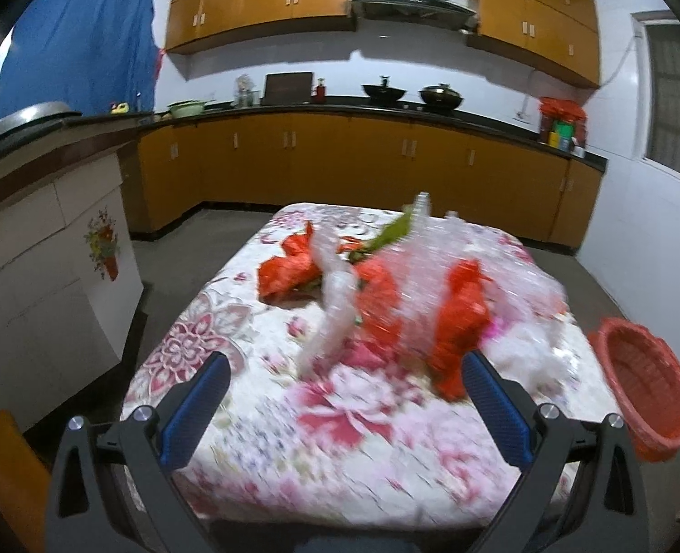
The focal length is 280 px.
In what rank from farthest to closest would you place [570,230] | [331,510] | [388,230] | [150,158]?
[570,230] > [150,158] > [388,230] > [331,510]

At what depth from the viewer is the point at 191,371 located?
0.239 meters

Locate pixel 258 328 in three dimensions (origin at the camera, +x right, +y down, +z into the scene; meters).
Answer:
(-0.092, 0.057, 0.300)

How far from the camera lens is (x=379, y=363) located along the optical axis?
0.871 ft

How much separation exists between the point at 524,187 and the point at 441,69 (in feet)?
3.706

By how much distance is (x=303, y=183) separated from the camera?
179.2 centimetres

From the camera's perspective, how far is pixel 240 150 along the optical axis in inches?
67.86

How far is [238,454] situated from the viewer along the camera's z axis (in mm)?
176

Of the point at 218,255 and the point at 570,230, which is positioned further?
the point at 570,230

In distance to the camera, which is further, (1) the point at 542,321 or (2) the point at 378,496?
(1) the point at 542,321

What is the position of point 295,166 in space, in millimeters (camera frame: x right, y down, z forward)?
(-296, -726, 1737)

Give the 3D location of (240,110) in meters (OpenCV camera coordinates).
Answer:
(-0.690, -1.130, 1.573)

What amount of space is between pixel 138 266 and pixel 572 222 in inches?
116.65

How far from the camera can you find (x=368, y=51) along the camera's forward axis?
166.0 cm

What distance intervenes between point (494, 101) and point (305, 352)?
242.4 cm

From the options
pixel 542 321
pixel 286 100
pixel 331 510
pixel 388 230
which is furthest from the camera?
pixel 286 100

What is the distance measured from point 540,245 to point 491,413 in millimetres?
2273

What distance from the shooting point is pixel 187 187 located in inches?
68.51

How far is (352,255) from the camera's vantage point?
1.176 feet

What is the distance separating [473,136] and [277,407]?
1.795m

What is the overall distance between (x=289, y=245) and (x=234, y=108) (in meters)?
2.250

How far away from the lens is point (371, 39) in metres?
1.598

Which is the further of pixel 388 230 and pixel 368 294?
pixel 388 230
